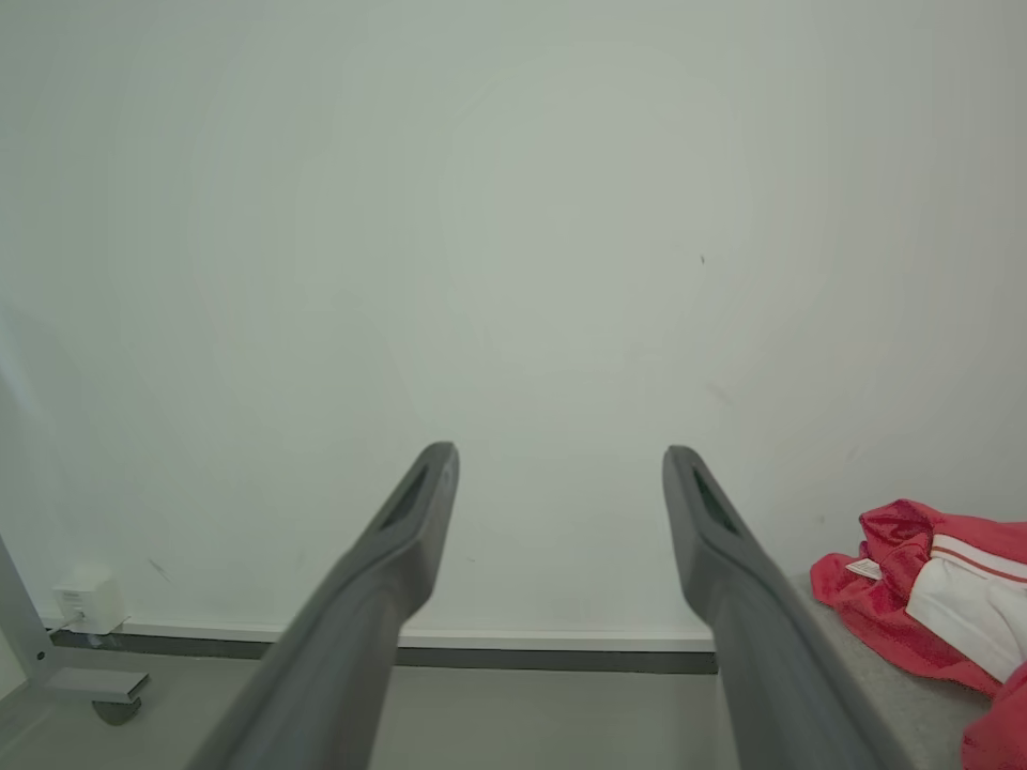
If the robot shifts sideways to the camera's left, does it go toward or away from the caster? Toward.
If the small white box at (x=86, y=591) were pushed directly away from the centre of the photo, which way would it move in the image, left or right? Left.
